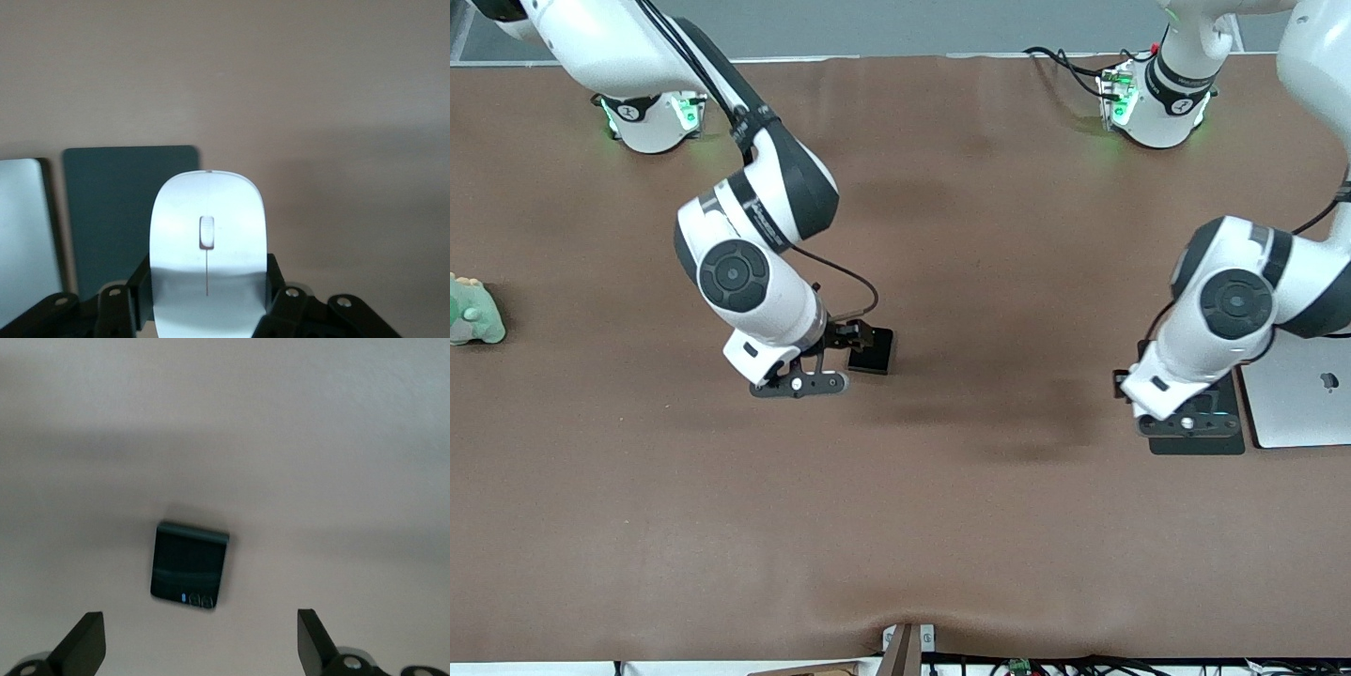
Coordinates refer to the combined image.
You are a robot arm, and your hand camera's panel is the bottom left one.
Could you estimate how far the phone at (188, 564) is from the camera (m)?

0.322 m.

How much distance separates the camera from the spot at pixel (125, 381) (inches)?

11.8 in.

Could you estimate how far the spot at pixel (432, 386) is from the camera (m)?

0.270 m.

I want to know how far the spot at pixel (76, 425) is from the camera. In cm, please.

31.5 cm.

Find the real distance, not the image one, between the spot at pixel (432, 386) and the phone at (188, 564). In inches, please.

10.5 in.

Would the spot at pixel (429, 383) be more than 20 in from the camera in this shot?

No.

